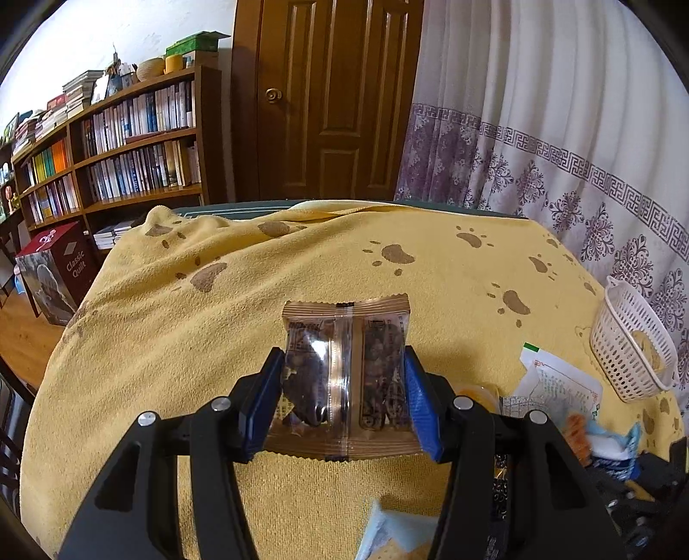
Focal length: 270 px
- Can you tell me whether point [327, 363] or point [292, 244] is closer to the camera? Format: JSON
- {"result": "point [327, 363]"}
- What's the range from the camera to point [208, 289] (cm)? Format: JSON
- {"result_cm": 23.3}
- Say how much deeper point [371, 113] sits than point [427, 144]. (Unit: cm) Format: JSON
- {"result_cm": 17.9}
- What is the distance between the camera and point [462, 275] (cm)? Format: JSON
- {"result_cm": 30.8}
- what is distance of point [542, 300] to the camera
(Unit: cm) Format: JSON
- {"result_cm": 28.3}
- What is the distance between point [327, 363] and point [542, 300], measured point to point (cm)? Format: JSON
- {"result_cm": 32.7}
